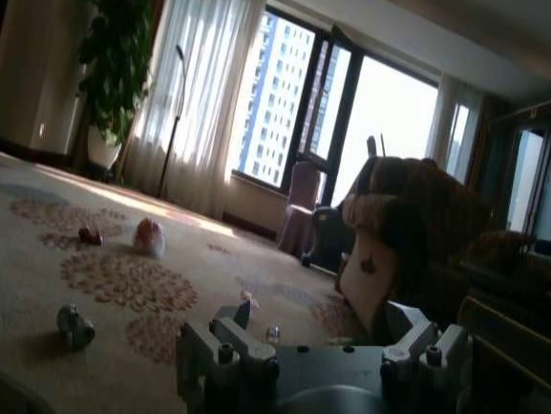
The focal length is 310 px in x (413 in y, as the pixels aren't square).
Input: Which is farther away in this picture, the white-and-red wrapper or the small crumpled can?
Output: The white-and-red wrapper.
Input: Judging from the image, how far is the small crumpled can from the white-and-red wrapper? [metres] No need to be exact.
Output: 0.9 meters.
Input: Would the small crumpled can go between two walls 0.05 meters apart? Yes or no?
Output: No.
